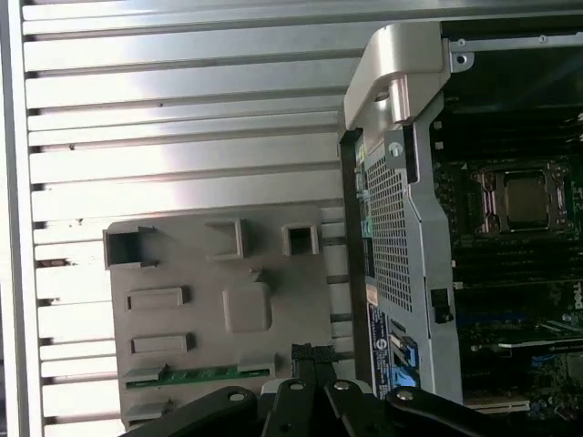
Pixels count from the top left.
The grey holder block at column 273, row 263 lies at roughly 36.7 centimetres from the camera.
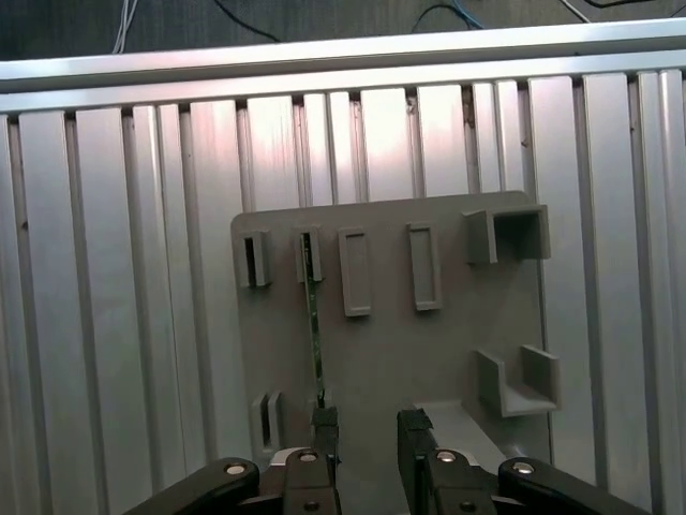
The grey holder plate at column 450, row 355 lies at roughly 29.3 centimetres from the camera.
